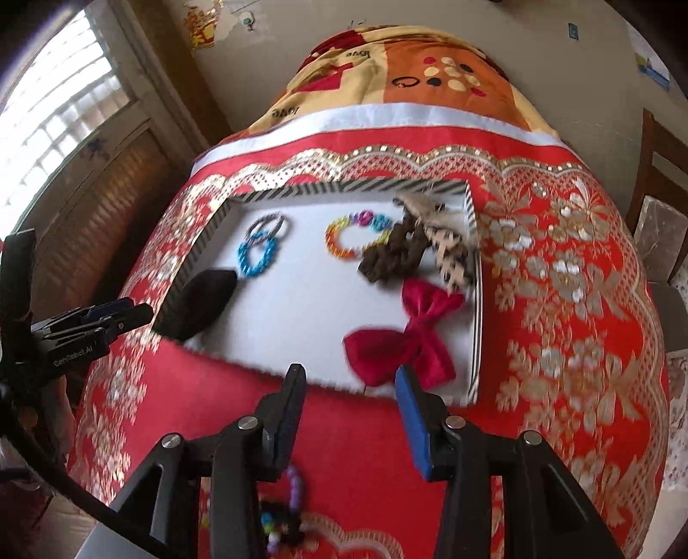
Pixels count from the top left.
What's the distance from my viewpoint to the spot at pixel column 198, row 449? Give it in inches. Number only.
2.6
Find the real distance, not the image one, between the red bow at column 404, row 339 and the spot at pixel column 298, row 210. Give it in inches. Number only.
9.1
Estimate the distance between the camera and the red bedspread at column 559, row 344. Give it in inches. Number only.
6.9
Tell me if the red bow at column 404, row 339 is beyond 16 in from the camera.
No.
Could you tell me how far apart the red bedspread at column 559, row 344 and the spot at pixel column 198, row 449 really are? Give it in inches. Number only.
10.1
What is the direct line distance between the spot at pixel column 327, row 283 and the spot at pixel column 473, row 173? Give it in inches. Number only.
9.0
